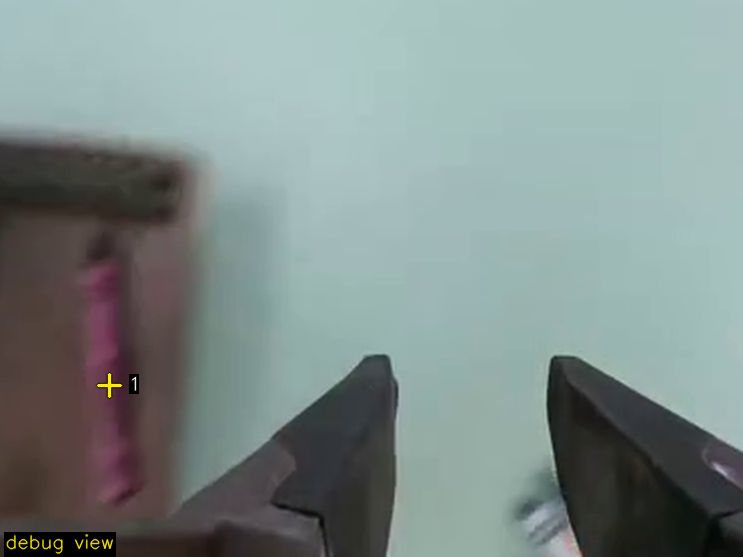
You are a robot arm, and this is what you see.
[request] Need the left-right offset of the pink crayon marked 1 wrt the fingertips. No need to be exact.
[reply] Relative to the jaws, the side-to-side position of the pink crayon marked 1 is 12 cm left.
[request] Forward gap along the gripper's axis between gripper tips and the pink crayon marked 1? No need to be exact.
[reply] Only counting the approach direction, the pink crayon marked 1 is forward of the fingertip plane by 12 cm.
